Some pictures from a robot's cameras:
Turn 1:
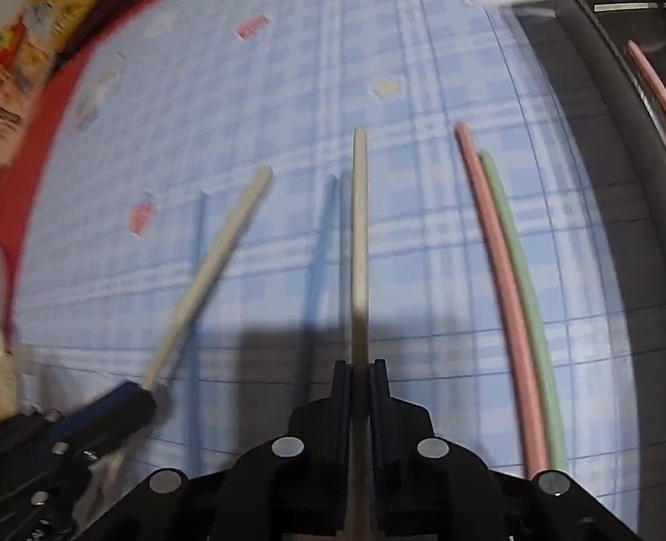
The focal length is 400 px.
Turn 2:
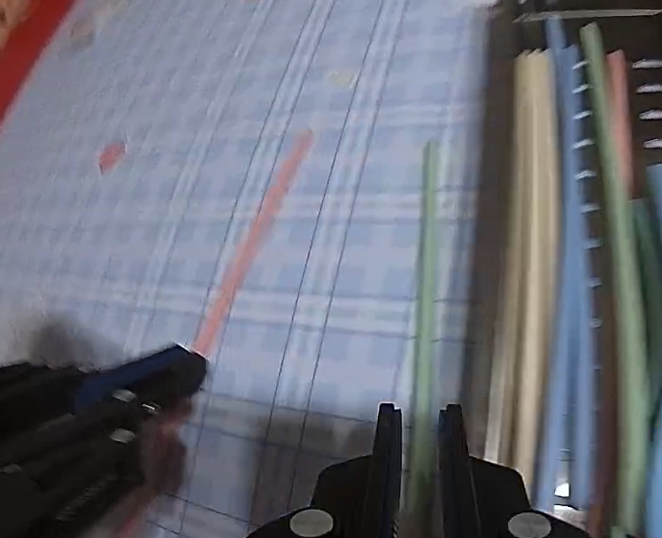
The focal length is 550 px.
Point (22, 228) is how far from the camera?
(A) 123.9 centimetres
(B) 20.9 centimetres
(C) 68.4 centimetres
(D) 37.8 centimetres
D
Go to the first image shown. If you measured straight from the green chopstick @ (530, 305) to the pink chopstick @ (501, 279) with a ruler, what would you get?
1.5 centimetres.
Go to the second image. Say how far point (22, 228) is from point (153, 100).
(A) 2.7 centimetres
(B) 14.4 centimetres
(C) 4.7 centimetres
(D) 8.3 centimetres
B
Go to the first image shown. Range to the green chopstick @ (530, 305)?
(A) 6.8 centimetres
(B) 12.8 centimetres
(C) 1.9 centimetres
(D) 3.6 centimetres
B
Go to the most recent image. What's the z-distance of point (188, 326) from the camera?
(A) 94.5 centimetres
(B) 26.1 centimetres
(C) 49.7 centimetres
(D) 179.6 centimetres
B
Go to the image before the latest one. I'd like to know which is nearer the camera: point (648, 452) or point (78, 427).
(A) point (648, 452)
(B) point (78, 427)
A
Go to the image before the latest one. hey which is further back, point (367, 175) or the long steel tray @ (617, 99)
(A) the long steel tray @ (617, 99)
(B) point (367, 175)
B
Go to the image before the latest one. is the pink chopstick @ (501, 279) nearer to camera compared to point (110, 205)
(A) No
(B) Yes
B
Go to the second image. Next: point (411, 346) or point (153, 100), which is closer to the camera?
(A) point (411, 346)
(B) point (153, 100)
A
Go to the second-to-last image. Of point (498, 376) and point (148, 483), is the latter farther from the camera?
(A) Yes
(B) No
B
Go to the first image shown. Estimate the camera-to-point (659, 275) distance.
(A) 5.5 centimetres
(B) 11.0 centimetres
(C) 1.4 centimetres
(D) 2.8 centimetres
B
